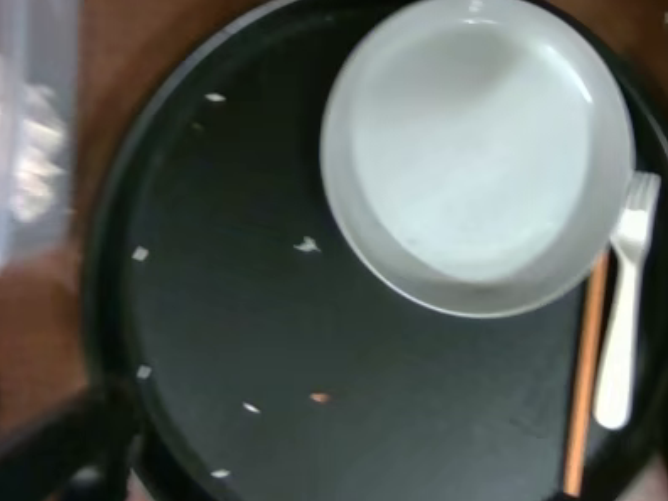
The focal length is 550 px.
Query: Relative to the shallow black tray near (260, 323), how far left/right, up/down and forward/back is the plate near (478, 145), using the camera's directions?
Result: right by 13 cm, up by 10 cm, forward by 3 cm
Query: Based on the image, is the plate near (478, 145) less than 10 cm across? Return a boolean.
Result: false
